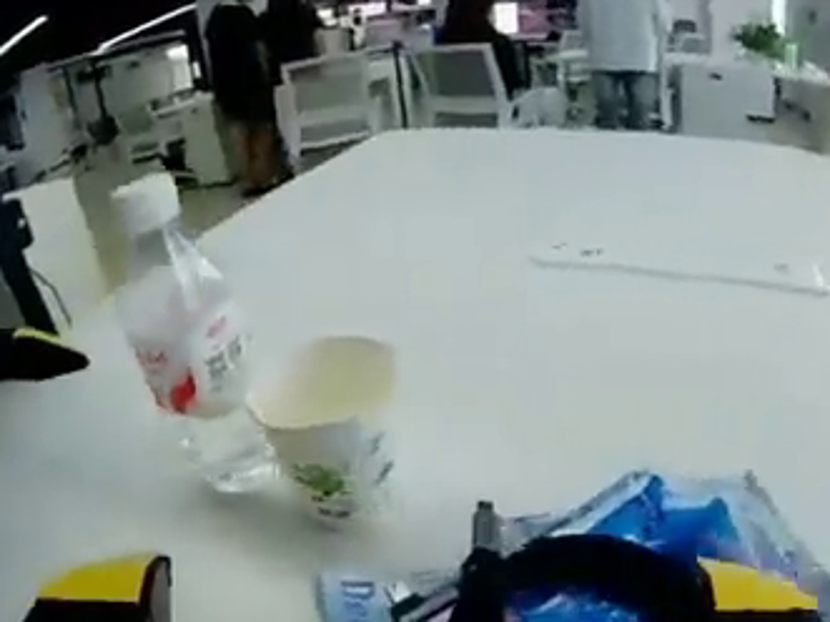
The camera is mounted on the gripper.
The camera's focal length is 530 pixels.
[request] Not the length, the width: how wide is the paper cup at (322, 407)? Reply in plain English.
[reply] About 51mm across.
[request] Estimate the physical length of the paper cup at (322, 407) from the picture. Reply in plain English.
[reply] It's 90mm long.
[request] How distant is the cap at (149, 201) from the paper cup at (322, 407)? Reply in plain English.
[reply] The distance is about 122mm.
[request] Along the viewing direction, how far away is the paper cup at (322, 407)? Reply in plain English.
[reply] Roughly 229mm from the viewpoint.
